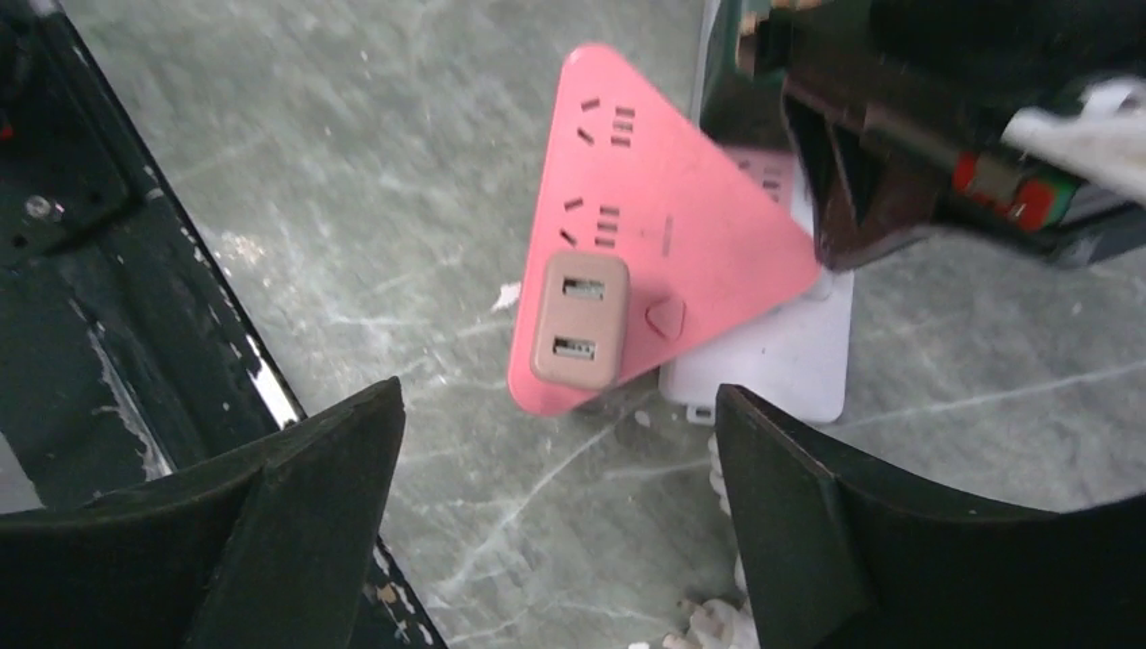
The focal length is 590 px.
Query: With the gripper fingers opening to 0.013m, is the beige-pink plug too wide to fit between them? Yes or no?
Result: yes
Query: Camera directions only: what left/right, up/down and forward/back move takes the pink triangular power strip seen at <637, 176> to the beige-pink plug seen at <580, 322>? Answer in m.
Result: left 0.022m; down 0.058m; back 0.053m
